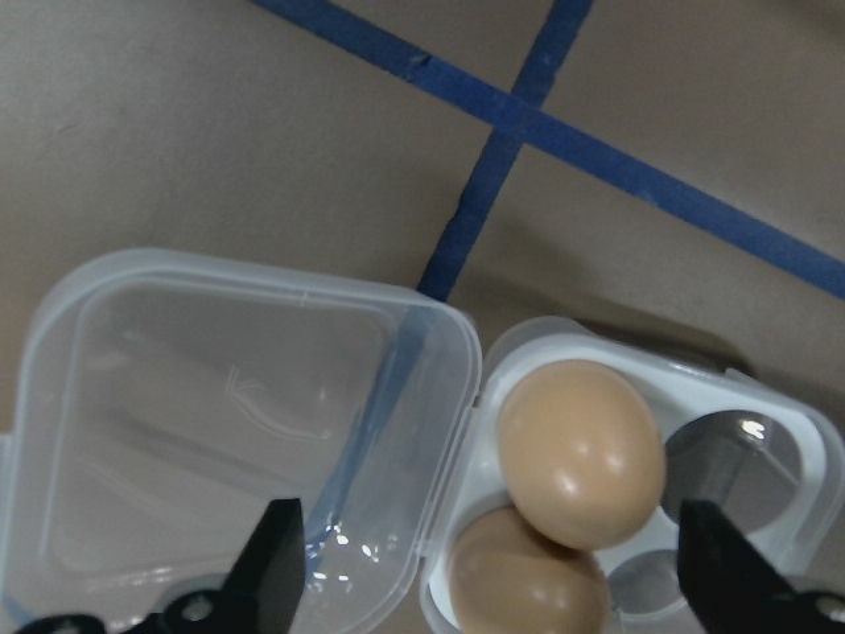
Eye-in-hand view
> how far away is the egg tray @ x=775, y=476 from the brown egg @ x=582, y=456
A) 0.032 m
B) 0.080 m
C) 0.051 m
B
> Jaw opening for the brown egg @ x=582, y=456?
A) 0.005 m
B) 0.039 m
C) 0.010 m
D) 0.020 m
B
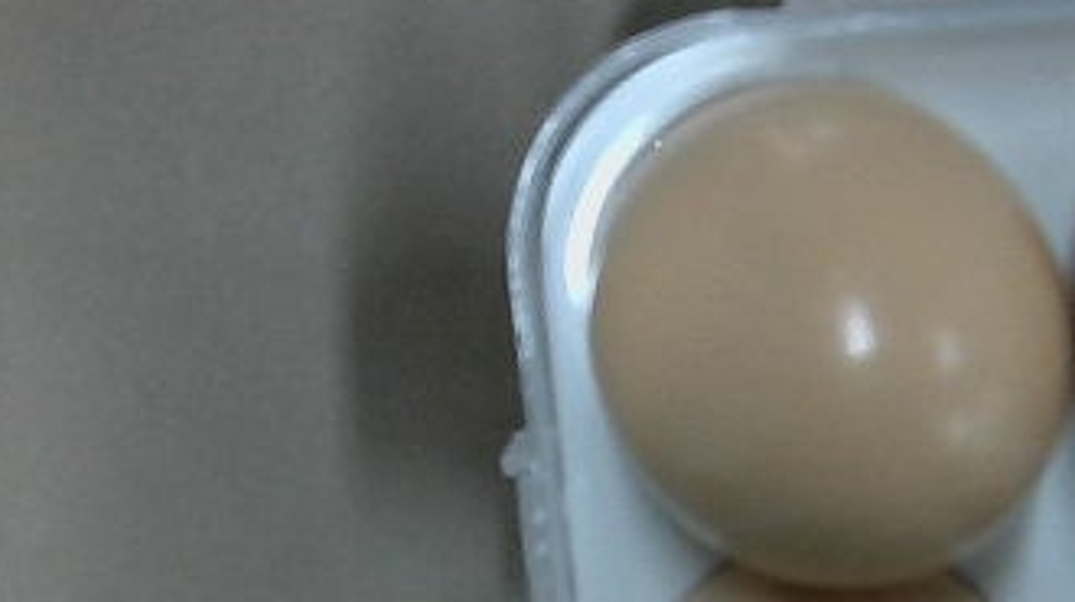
> Jaw opening for the smooth tan egg @ x=832, y=340?
A) 0.043 m
B) 0.025 m
C) 0.014 m
D) 0.074 m
A
